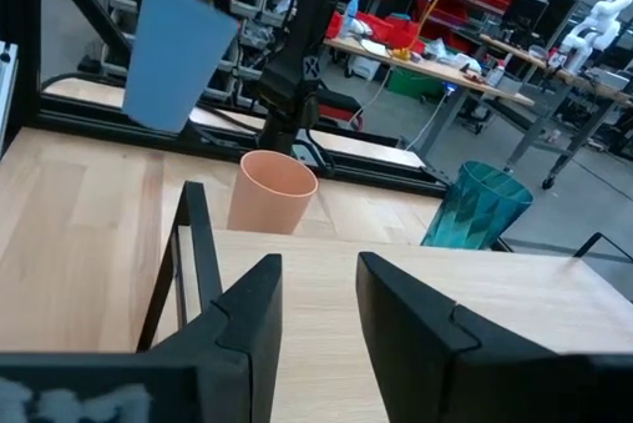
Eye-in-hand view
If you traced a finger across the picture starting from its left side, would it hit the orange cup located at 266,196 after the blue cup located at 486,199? no
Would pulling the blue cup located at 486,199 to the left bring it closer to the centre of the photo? yes
